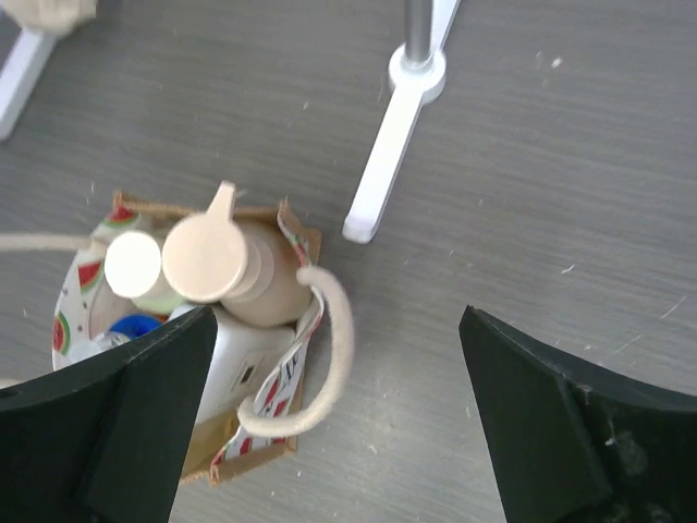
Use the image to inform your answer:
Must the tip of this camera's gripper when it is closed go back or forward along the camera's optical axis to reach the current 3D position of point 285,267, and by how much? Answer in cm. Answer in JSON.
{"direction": "forward", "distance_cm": 15.5}

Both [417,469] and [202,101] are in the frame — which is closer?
[417,469]

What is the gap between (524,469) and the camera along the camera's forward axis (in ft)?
0.325

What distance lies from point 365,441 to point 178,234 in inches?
10.82

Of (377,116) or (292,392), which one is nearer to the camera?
(292,392)

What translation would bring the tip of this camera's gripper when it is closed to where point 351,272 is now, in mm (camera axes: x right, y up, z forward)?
(11, 11, 282)

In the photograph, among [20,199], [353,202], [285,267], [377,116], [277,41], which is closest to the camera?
[285,267]

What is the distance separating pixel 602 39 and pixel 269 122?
0.349 meters

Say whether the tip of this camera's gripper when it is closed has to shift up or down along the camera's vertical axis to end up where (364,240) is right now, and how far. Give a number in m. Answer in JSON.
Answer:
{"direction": "up", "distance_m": 0.043}

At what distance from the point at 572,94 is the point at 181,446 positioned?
1.503 feet

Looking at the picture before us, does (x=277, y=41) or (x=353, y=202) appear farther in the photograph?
(x=277, y=41)

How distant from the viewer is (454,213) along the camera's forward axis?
421 mm

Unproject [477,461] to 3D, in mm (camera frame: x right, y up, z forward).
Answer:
(122, -176, 384)

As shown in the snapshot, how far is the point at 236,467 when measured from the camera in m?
0.296

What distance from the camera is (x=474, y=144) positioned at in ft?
1.403

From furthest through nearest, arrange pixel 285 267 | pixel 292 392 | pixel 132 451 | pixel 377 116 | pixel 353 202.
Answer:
pixel 377 116 → pixel 353 202 → pixel 292 392 → pixel 285 267 → pixel 132 451

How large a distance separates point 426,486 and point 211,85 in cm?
48.2

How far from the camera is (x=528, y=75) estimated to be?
0.428 m

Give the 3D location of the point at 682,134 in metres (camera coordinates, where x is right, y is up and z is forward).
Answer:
(0.315, 0.122, 0.392)

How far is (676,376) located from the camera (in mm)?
365

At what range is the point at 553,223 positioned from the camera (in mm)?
402

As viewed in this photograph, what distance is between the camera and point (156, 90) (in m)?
0.508

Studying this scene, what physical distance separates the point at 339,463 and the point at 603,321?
0.276m

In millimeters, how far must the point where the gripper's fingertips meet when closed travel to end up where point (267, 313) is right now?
166

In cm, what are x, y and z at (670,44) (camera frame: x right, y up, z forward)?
(31.4, 21.3, 40.6)

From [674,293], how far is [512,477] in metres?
0.369

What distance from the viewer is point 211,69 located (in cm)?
49.8
